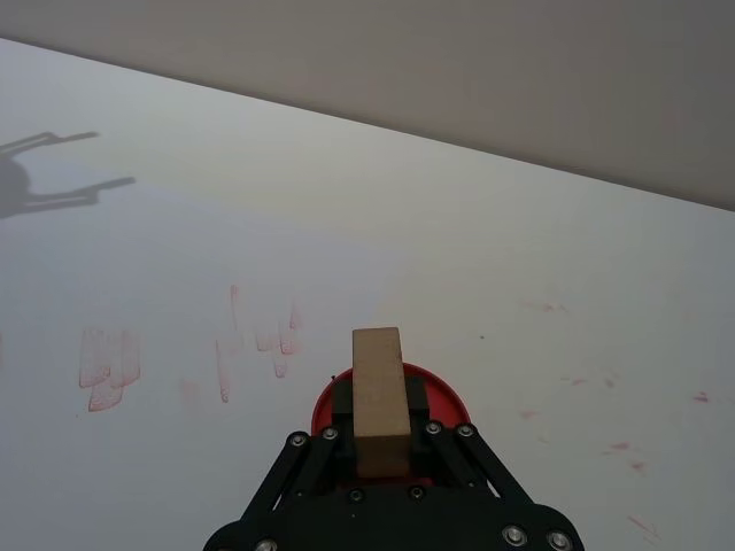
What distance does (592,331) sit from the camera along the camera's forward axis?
9.69 inches

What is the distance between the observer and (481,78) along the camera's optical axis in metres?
0.38

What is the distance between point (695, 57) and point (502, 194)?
0.549ft

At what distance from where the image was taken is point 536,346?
0.772 feet

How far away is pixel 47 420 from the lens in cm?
18.3

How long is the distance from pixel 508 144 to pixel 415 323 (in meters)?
0.24

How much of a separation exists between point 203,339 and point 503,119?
1.019 ft

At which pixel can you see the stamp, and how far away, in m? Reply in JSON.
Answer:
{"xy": [378, 380], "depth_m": 0.154}

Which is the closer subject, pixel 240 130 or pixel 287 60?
pixel 240 130

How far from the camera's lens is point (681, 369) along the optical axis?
233mm

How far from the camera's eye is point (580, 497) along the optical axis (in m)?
0.18

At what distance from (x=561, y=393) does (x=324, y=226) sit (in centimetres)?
16.9

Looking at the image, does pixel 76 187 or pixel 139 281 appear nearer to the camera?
pixel 139 281

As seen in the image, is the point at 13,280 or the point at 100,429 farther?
the point at 13,280

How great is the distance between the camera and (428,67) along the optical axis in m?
0.39

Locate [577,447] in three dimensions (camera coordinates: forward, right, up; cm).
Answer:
(19.5, 9.0, -7.5)

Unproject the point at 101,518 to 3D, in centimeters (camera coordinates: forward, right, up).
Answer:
(15.7, -9.4, -8.6)

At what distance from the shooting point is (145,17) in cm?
45.3
